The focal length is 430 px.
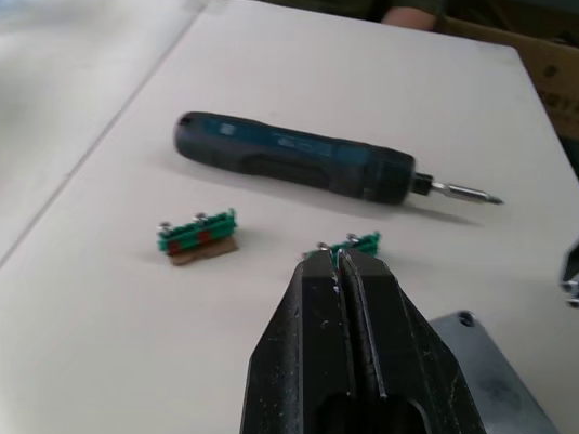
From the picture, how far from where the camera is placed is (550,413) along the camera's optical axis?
20.6cm

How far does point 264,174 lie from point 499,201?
17.3 cm

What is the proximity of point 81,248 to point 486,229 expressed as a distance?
0.273 m

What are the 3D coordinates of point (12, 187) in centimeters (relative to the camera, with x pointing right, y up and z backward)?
(-18.8, 2.0, -28.9)

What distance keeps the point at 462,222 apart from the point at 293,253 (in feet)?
0.426

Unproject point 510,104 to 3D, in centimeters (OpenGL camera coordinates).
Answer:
(22.8, 11.6, -43.6)

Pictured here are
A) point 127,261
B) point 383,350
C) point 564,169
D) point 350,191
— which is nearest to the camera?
point 383,350

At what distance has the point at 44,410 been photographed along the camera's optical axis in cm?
19.3

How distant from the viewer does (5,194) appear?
0.932 ft

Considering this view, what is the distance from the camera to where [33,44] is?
0.418 meters

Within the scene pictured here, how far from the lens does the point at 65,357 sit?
0.212m

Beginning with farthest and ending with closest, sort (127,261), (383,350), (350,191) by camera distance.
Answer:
(350,191) > (127,261) > (383,350)

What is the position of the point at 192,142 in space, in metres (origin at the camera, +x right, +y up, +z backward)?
(-0.068, 0.052, -0.303)

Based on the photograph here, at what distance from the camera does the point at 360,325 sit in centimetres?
6.7

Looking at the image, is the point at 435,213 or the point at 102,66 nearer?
the point at 435,213

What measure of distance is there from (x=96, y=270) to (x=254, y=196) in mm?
114

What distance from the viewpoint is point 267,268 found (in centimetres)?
26.1

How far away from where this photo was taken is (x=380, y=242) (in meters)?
0.285

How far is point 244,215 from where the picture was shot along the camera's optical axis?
0.290 meters

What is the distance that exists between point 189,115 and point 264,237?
0.106 meters

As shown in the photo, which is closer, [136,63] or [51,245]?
[51,245]

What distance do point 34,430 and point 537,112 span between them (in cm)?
48.7
